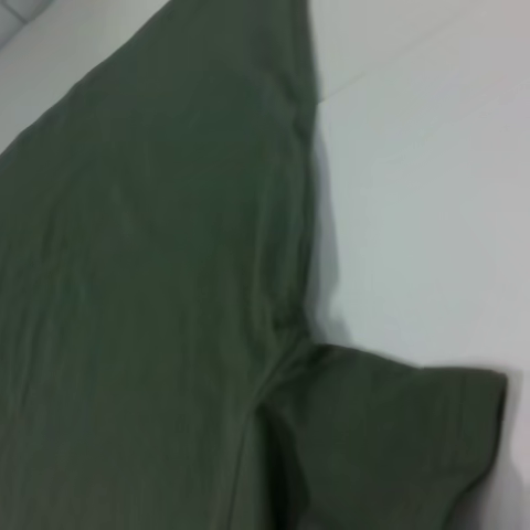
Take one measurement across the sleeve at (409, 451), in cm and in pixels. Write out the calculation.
Real size ≈ 9.2 cm
Opposite edges: (274, 430), (491, 464)
Size in the image = √((491 − 274)² + (464 − 430)²) = 220 px
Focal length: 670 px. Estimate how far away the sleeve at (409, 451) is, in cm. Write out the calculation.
Distance = focal length × real size ÷ size in the image = 670 × 9.2 ÷ 220 = 28.0 cm
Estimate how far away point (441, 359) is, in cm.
26.5
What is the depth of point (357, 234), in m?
0.329
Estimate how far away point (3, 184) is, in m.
0.746
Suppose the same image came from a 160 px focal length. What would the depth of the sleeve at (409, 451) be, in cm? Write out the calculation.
Distance = focal length × real size ÷ size in the image = 160 × 9.2 ÷ 220 = 6.7 cm
